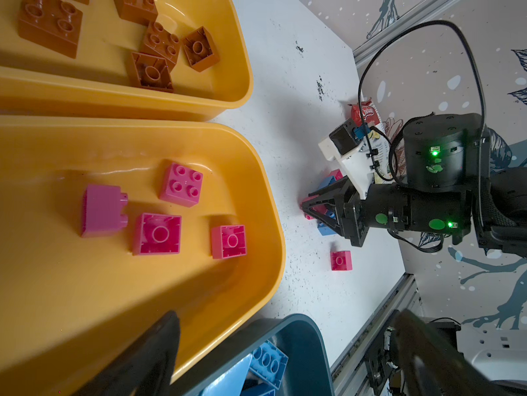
Prompt: Work out how far left or right the studded pink cube near (181, 180) is from the claw. Report lengths in cm.
Response: 10.2 cm left

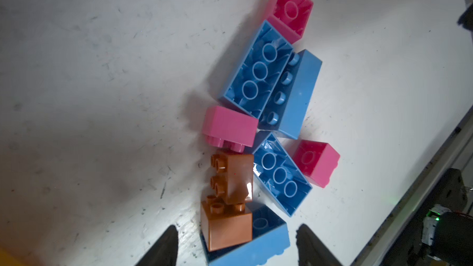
Prompt: Work out how far left or right the blue brick near (282, 180) is from the claw. Report lengths in cm.
Response: 3.8 cm right

